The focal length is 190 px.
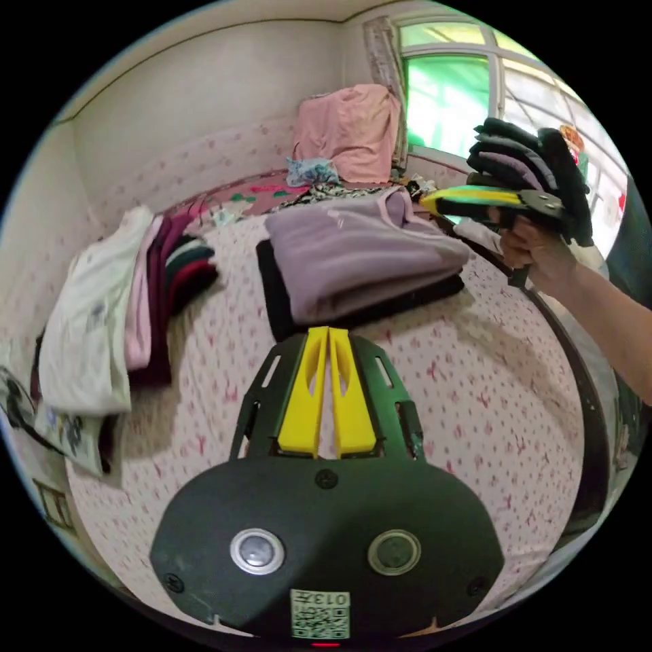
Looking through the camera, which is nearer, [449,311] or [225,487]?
[225,487]

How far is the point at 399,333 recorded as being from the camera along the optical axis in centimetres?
27.7

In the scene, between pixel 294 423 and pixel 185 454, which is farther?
pixel 185 454

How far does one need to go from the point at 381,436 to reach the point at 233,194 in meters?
1.704

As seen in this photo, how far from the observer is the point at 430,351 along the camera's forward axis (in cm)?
25.6

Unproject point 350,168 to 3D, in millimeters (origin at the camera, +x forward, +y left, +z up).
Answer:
(1051, -157, 1127)

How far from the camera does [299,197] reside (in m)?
0.792

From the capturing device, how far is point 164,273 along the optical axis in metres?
0.232

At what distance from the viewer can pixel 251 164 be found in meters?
1.458

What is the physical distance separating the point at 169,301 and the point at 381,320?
360mm

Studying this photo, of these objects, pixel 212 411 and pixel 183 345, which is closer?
pixel 212 411

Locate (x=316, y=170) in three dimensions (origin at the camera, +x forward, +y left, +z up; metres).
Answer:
(0.971, 0.074, 1.010)

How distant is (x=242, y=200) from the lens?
1002 millimetres

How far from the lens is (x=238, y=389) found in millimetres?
233

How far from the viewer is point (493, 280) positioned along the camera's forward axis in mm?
349

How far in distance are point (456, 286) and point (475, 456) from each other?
28.6 centimetres

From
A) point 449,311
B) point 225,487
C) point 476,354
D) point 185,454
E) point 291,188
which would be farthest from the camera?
point 291,188

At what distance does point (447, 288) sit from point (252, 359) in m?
0.350

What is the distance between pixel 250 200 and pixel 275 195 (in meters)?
0.158

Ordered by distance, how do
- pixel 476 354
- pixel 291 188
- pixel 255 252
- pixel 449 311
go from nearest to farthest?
1. pixel 476 354
2. pixel 449 311
3. pixel 255 252
4. pixel 291 188

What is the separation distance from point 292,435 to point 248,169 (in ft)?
7.770

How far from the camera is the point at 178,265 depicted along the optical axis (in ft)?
0.894

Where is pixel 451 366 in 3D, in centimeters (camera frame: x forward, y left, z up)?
(24.0, -18.0, -5.4)
